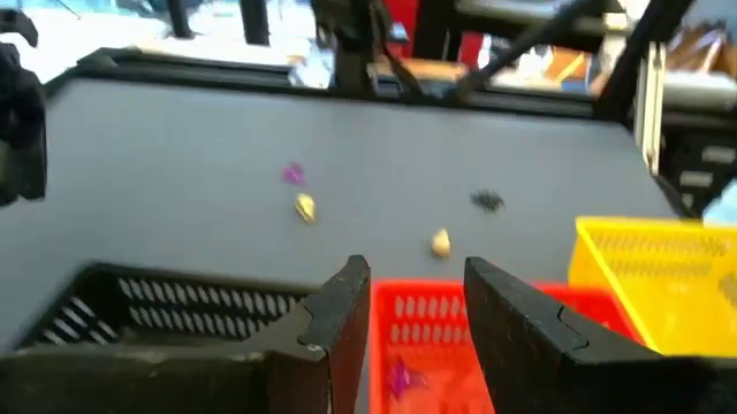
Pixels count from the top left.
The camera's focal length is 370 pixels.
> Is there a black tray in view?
Yes.
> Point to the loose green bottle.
I can't see the loose green bottle here.
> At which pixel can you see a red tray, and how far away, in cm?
428,328, 24.1 centimetres
